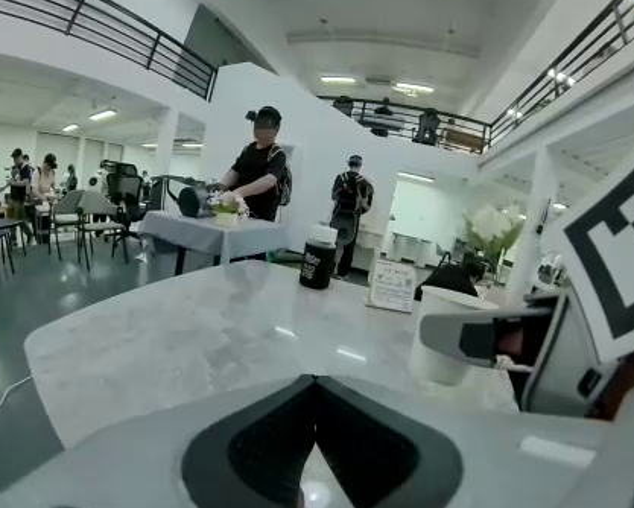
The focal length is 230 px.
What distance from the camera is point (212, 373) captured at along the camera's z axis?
0.772 feet

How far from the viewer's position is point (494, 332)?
10.1 centimetres

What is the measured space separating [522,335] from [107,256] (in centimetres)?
349.1

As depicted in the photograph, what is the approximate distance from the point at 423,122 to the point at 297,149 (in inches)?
125.68

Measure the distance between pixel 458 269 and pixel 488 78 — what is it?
18.687ft

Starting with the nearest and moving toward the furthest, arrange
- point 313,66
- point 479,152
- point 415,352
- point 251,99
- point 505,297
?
1. point 415,352
2. point 505,297
3. point 251,99
4. point 479,152
5. point 313,66

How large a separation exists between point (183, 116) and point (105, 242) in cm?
265.7

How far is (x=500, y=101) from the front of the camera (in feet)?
12.539

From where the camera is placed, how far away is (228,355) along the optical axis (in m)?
0.275

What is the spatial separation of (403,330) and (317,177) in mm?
3505

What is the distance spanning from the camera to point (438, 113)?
4447 mm

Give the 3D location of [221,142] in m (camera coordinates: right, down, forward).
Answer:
(-1.762, -2.083, 3.866)

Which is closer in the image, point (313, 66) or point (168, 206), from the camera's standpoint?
point (168, 206)

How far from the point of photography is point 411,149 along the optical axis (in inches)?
179.59

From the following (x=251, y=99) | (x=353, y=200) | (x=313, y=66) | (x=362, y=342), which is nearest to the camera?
(x=362, y=342)

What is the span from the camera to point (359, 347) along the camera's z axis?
356mm

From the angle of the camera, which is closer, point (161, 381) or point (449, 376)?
point (449, 376)

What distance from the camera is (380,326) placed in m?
0.447

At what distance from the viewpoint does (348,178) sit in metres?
2.999

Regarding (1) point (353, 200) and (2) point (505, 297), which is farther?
(1) point (353, 200)

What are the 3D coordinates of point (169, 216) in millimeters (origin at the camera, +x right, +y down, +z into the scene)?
(-880, -229, 1234)

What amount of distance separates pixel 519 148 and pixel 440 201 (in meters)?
2.336

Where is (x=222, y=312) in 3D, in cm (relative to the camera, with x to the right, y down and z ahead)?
(-16.5, 10.2, 37.7)
